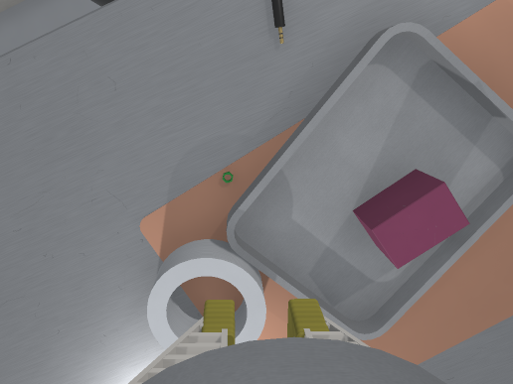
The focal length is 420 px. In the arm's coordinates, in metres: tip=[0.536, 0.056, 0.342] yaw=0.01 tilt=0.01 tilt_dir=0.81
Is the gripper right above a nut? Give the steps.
Nut: at (225, 180)
Spot straight below the gripper: (240, 170)
Offset right in the picture ~ -0.014 m
Offset up in the picture ~ -0.009 m
Picture right, in the arm's axes = (cos(yaw), sin(yaw)) = (cos(0.01), sin(0.01)) = (1.000, 0.010)
Picture up, in the arm's axes = (-sin(yaw), cos(yaw)) = (-0.010, 1.000)
Move = offset right * picture right + offset up * picture up = -0.014 * (1.000, 0.010) + (-0.009) * (-0.010, 1.000) = (-0.014, -0.009) m
New position = tip + move = (0.536, 0.056) + (-0.014, -0.009) = (0.522, 0.047) m
Length of the move = sqrt((-0.014)**2 + (-0.009)**2) = 0.017 m
Lined up (within 0.02 m)? 0.017 < 0.02, so yes
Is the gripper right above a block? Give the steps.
Block: at (411, 216)
Spot straight below the gripper: (240, 170)
Offset right in the picture ~ 0.145 m
Offset up in the picture ~ -0.029 m
Picture right, in the arm's axes = (cos(yaw), sin(yaw)) = (cos(0.01), sin(0.01)) = (1.000, 0.010)
Picture up, in the arm's axes = (-sin(yaw), cos(yaw)) = (-0.010, 1.000)
Move = offset right * picture right + offset up * picture up = 0.145 * (1.000, 0.010) + (-0.029) * (-0.010, 1.000) = (0.145, -0.028) m
New position = tip + move = (0.536, 0.056) + (0.145, -0.028) = (0.681, 0.028) m
Length of the move = sqrt(0.145**2 + (-0.028)**2) = 0.148 m
Lined up (within 0.02 m)? 0.148 >= 0.02, so no
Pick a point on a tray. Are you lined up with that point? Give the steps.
Tray: at (369, 155)
Spot straight below the gripper: (240, 170)
Offset right in the picture ~ 0.124 m
Offset up in the picture ~ 0.015 m
Picture right, in the arm's axes = (cos(yaw), sin(yaw)) = (cos(0.01), sin(0.01)) = (1.000, 0.010)
Picture up, in the arm's axes = (-sin(yaw), cos(yaw)) = (-0.010, 1.000)
Move = offset right * picture right + offset up * picture up = 0.124 * (1.000, 0.010) + 0.015 * (-0.010, 1.000) = (0.124, 0.016) m
New position = tip + move = (0.536, 0.056) + (0.124, 0.016) = (0.660, 0.072) m
Length of the move = sqrt(0.124**2 + 0.016**2) = 0.125 m
Lined up (within 0.02 m)? 0.125 >= 0.02, so no
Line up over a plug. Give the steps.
Plug: at (277, 7)
Spot straight below the gripper: (240, 170)
Offset right in the picture ~ 0.033 m
Offset up in the picture ~ 0.146 m
Picture right, in the arm's axes = (cos(yaw), sin(yaw)) = (cos(0.01), sin(0.01)) = (1.000, 0.010)
Picture up, in the arm's axes = (-sin(yaw), cos(yaw)) = (-0.010, 1.000)
Move = offset right * picture right + offset up * picture up = 0.033 * (1.000, 0.010) + 0.146 * (-0.010, 1.000) = (0.032, 0.146) m
New position = tip + move = (0.536, 0.056) + (0.032, 0.146) = (0.568, 0.202) m
Length of the move = sqrt(0.032**2 + 0.146**2) = 0.149 m
Lined up to begin with (within 0.02 m)? 0.149 >= 0.02, so no
